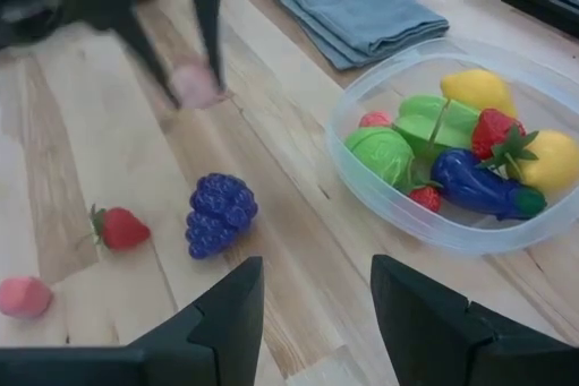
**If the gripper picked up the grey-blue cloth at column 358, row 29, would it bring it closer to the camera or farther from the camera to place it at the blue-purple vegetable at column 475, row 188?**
closer

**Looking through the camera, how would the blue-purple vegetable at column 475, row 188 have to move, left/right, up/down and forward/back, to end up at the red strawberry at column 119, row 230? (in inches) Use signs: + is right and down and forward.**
-9.8, 1.2, 1.3

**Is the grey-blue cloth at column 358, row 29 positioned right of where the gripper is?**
Yes

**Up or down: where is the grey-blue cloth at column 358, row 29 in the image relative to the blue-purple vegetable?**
up

